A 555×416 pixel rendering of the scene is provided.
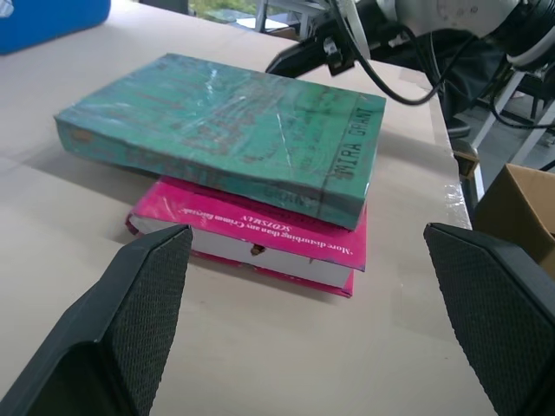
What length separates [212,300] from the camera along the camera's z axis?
0.20 metres

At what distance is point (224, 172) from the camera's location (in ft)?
0.71

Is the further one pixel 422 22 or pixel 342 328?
pixel 422 22

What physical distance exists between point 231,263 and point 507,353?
0.547ft

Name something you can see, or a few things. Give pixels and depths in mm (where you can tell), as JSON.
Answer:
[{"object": "cardboard box", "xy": [511, 208]}, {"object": "book", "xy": [234, 130], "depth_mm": 253}]

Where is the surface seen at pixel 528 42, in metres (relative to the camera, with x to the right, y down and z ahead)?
(0.228, -0.152, 0.306)

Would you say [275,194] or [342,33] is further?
[342,33]

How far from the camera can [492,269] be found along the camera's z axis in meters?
0.07

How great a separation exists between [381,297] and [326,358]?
0.184ft

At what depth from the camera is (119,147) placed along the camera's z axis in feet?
0.75

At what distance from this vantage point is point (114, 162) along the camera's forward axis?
23.8 cm

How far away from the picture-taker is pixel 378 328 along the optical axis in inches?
7.86

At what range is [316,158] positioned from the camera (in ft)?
0.78

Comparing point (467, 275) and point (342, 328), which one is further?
point (342, 328)

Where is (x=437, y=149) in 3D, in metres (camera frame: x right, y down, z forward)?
(0.182, -0.069, 0.387)

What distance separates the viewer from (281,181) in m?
0.21

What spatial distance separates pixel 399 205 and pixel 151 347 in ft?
0.84

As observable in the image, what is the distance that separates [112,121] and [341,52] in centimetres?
21.7
